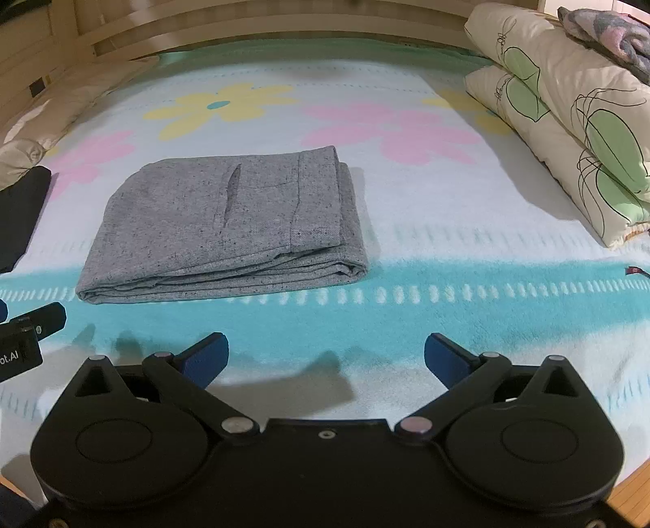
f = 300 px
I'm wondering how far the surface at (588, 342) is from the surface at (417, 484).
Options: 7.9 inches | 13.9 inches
13.9 inches
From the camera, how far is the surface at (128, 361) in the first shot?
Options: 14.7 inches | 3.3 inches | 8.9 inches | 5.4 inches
8.9 inches
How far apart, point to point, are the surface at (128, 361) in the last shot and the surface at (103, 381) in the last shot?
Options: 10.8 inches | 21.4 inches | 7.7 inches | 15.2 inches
7.7 inches
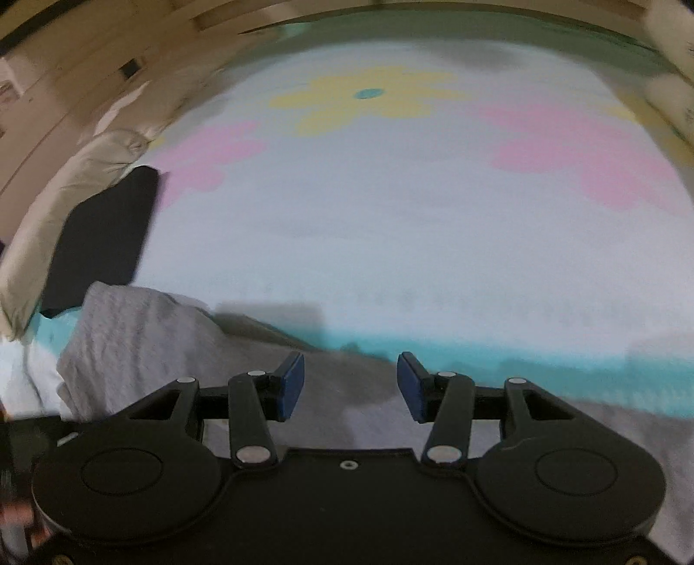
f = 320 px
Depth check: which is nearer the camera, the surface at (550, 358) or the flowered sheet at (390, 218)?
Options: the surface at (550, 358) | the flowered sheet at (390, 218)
the surface at (550, 358)
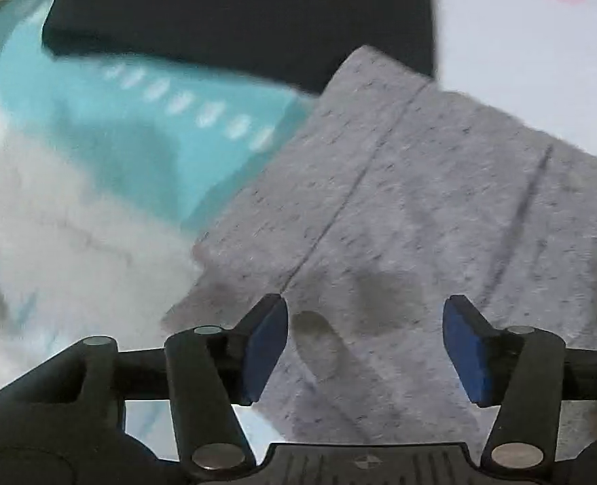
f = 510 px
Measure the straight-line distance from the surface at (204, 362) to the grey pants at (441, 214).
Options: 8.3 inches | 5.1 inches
5.1 inches
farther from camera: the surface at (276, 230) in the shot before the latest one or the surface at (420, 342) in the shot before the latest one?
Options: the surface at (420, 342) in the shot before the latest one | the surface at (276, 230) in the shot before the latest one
the surface at (276, 230) in the shot before the latest one
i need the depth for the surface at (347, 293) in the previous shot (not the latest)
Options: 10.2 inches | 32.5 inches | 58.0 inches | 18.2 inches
10.2 inches
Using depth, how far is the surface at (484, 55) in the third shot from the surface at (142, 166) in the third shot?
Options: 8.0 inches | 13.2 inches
8.0 inches
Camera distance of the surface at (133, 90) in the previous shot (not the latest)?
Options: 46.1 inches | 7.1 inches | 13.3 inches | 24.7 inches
24.7 inches
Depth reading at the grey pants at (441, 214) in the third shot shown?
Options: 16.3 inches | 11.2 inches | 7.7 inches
7.7 inches
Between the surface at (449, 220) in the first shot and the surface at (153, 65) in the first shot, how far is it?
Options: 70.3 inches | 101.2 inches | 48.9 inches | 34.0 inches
48.9 inches
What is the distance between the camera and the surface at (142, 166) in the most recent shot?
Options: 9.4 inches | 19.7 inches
9.4 inches
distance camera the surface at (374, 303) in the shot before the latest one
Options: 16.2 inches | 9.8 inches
9.8 inches
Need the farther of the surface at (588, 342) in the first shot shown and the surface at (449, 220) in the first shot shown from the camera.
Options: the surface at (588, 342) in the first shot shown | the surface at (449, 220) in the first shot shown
the surface at (449, 220) in the first shot shown
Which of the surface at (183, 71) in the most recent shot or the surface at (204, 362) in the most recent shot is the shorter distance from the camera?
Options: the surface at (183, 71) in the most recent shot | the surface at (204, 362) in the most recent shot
the surface at (204, 362) in the most recent shot
